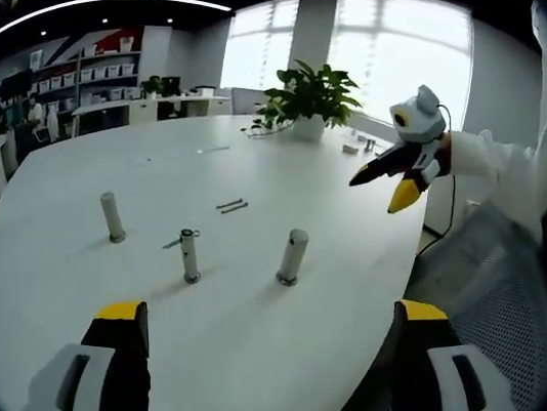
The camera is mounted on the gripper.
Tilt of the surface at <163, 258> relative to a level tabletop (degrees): 0°
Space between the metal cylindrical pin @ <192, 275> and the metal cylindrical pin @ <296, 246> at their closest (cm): 8.3 centimeters
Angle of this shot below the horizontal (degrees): 30°
